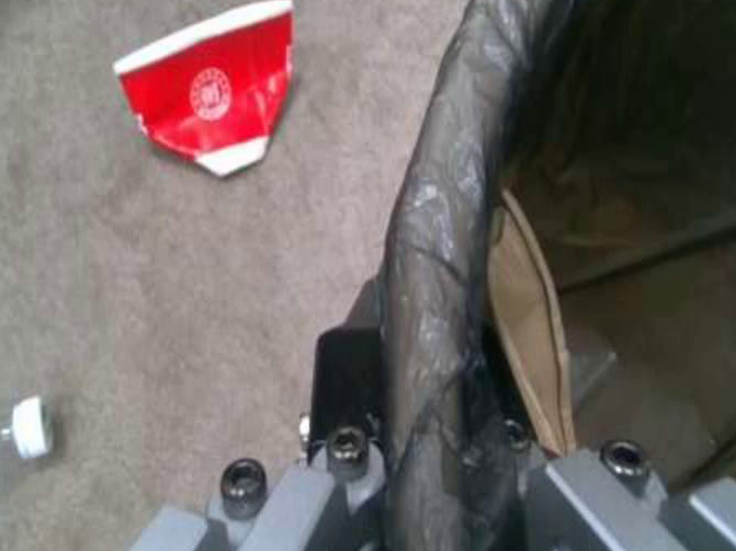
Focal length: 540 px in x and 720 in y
- nearest to cam (pixel 195,14|pixel 149,411): pixel 149,411
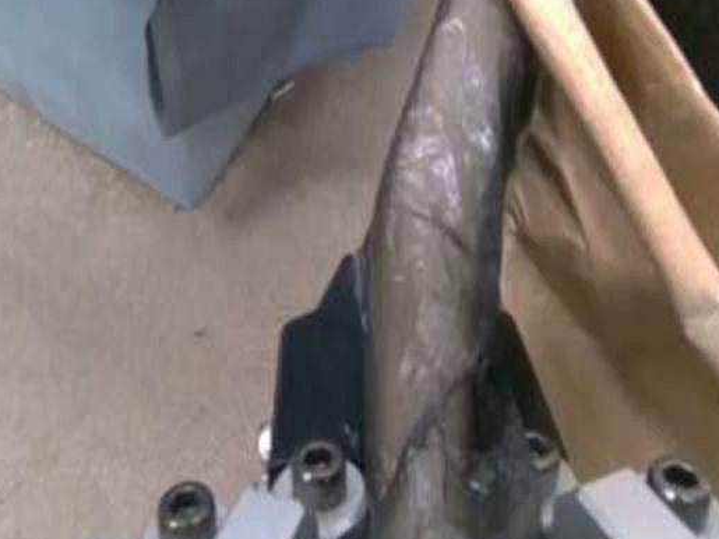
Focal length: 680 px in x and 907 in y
- nearest to cam (pixel 129,320|pixel 332,158): pixel 129,320
